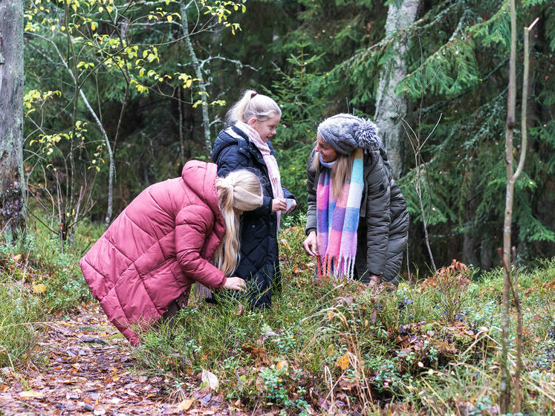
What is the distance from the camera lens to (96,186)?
1164cm

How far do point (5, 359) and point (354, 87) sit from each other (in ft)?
27.4

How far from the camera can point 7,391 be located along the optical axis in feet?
10.6

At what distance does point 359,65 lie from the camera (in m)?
8.22

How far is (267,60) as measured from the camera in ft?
41.3

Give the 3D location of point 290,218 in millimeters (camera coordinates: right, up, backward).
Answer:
(157, -125, -6783)

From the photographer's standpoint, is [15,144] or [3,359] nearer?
[3,359]

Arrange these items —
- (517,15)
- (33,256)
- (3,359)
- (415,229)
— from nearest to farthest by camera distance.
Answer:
1. (3,359)
2. (33,256)
3. (517,15)
4. (415,229)

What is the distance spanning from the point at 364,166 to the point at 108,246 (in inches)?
75.1

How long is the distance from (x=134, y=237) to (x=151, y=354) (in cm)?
80

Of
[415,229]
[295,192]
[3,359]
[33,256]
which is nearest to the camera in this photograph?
[3,359]

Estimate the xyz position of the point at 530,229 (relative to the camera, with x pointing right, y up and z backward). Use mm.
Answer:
(3891, -325, -8387)

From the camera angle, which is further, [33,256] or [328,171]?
[33,256]

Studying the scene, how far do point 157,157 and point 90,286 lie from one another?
29.5 feet

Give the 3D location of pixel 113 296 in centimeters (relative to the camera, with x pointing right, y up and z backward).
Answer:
(-112, -60, -370)

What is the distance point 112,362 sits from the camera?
4080 mm

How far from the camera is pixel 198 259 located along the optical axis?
360 centimetres

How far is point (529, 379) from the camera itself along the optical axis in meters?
2.85

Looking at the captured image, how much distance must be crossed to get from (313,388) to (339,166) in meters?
1.60

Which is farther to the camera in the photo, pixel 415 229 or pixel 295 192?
pixel 415 229

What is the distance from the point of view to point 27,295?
489 centimetres

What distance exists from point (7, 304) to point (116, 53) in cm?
381

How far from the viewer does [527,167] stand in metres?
8.55
